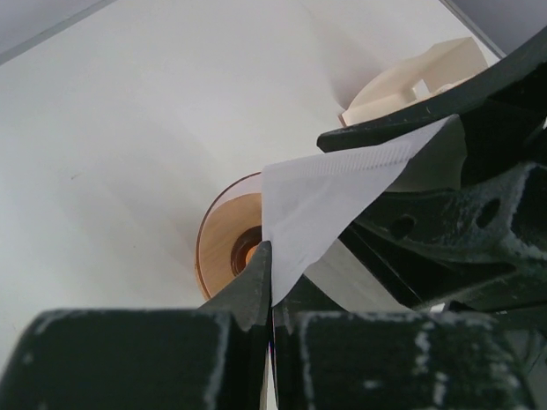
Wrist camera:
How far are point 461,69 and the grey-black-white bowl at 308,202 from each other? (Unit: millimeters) I can't find the grey-black-white bowl in this picture.
Is a coffee filter in the frame? (Y/N) Y
